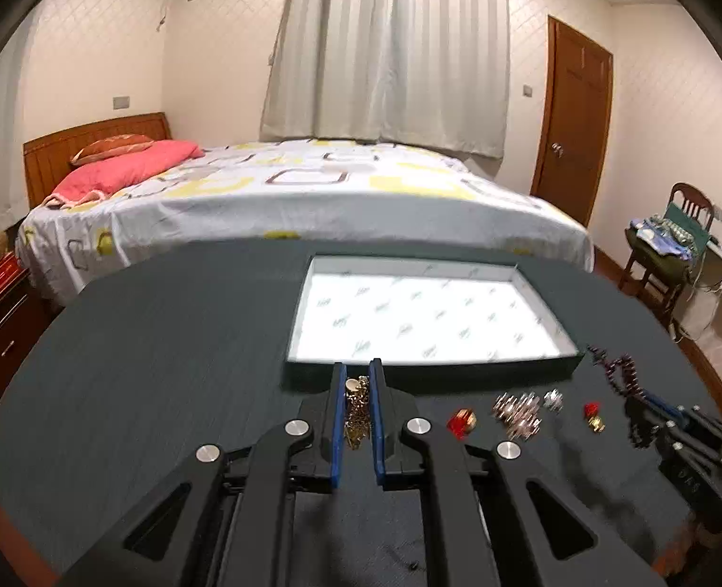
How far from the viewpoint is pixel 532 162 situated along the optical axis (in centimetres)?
181.2

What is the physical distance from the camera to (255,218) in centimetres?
59.7

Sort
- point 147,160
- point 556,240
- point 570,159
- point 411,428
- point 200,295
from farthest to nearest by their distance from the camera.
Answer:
point 570,159 > point 147,160 > point 556,240 > point 200,295 > point 411,428

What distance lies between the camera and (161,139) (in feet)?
5.044

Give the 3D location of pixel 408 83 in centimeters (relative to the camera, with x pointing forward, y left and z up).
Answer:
(148.0, -30.4, 134.1)

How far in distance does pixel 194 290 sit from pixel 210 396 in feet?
0.706

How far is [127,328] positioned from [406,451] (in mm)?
401

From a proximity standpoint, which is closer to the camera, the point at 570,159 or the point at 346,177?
the point at 346,177

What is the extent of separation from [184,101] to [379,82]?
142.5cm

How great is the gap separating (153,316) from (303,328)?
0.222 m

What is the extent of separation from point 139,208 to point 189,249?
262 millimetres

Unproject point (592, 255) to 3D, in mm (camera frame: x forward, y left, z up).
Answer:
(637, -669, 114)

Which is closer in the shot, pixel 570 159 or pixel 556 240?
pixel 556 240

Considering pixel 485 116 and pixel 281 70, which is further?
pixel 485 116

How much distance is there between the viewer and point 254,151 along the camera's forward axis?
4.511 ft

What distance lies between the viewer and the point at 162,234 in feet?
1.923

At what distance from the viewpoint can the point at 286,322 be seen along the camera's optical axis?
13.47 inches

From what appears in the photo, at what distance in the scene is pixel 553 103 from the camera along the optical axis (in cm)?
149.6

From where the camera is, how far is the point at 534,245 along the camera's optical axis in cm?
62.6

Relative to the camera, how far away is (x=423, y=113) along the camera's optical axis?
1.589 metres

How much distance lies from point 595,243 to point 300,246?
2840 millimetres

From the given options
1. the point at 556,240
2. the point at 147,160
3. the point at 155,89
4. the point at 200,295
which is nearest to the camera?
the point at 200,295

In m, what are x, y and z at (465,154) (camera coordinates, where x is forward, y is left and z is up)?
(1.794, -0.742, 0.986)
